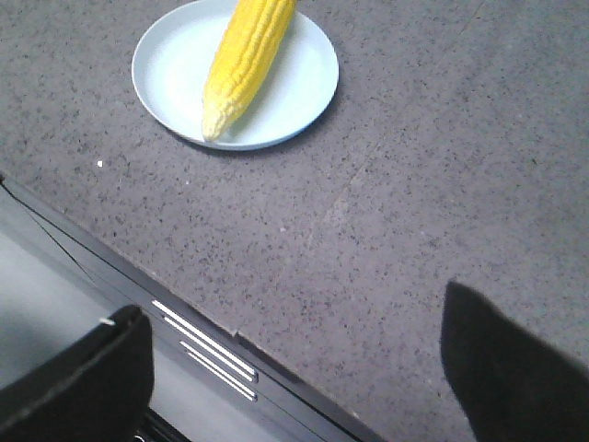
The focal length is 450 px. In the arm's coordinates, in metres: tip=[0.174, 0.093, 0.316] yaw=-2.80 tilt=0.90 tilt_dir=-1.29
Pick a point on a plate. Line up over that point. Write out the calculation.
Plate: at (175, 52)
Spot straight below the gripper: (282, 424)
Gap right in the picture ≈ -0.100 m
Gap up in the picture ≈ 0.318 m
Picture right, in the arm's axes = (cos(yaw), sin(yaw)) = (cos(-2.80), sin(-2.80)) = (-0.942, -0.335)
Picture up, in the arm's axes = (-sin(yaw), cos(yaw)) = (0.335, -0.942)
Move = gap right × picture right + gap up × picture up = -0.100 × (-0.942, -0.335) + 0.318 × (0.335, -0.942) = (0.201, -0.266) m
New position = tip + move = (0.174, 0.093) + (0.201, -0.266) = (0.375, -0.173) m
Distance to move = √(0.201² + (-0.266)²) = 0.333 m
Already lined up (within 0.02 m)? 0.333 ≥ 0.02, so no
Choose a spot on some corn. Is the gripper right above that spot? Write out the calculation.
Corn: at (259, 25)
Spot straight below the gripper: (282, 424)
Gap right in the picture ≈ -0.021 m
Gap up in the picture ≈ 0.300 m
Picture right, in the arm's axes = (cos(yaw), sin(yaw)) = (cos(-2.80), sin(-2.80)) = (-0.942, -0.335)
Picture up, in the arm's axes = (-sin(yaw), cos(yaw)) = (0.335, -0.942)
Move = gap right × picture right + gap up × picture up = -0.021 × (-0.942, -0.335) + 0.300 × (0.335, -0.942) = (0.120, -0.276) m
New position = tip + move = (0.174, 0.093) + (0.120, -0.276) = (0.294, -0.183) m
Distance to move = √(0.120² + (-0.276)²) = 0.301 m
Lined up (within 0.02 m)? 0.301 ≥ 0.02, so no
